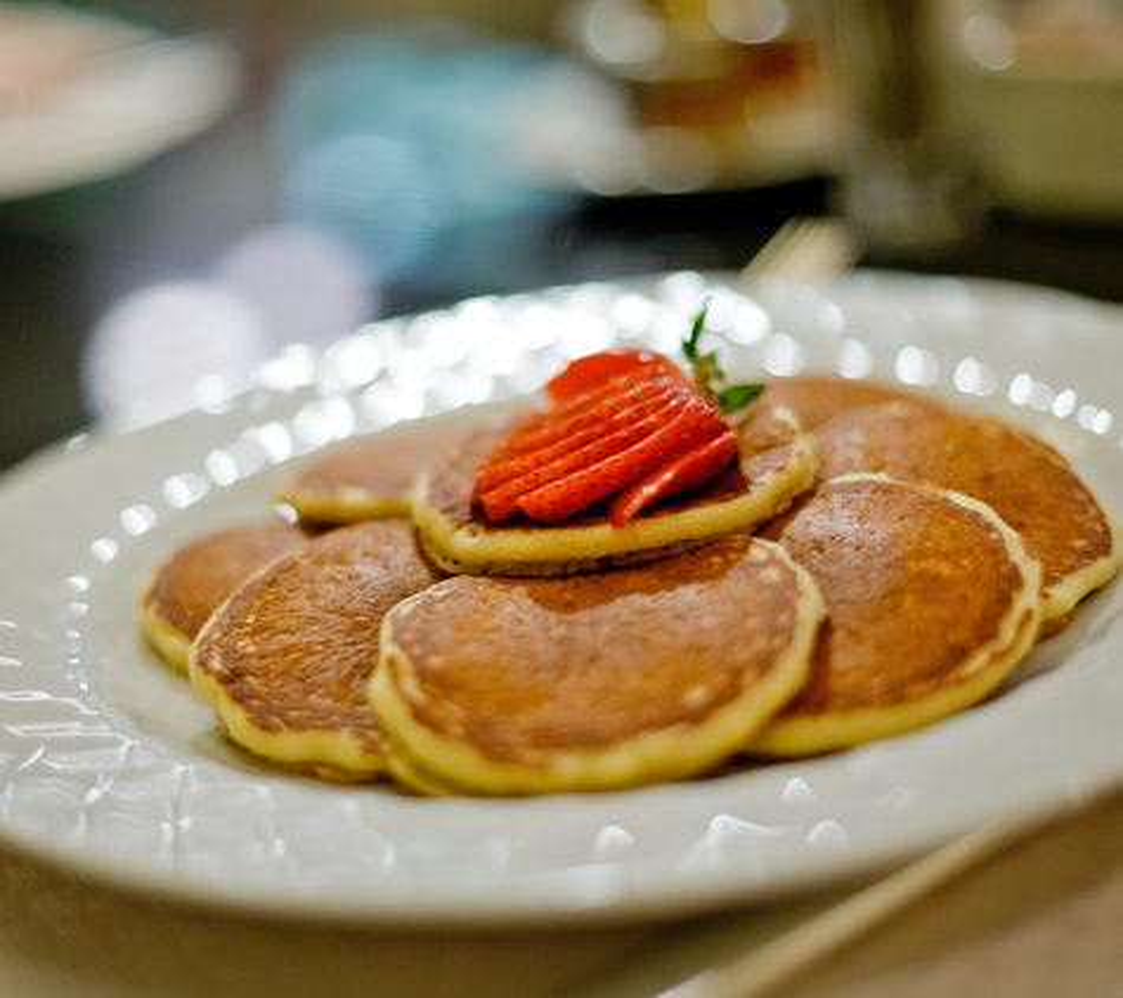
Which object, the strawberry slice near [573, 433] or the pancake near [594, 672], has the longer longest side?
the pancake
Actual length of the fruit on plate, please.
2.1 inches
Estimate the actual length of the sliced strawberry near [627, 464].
1.4 inches
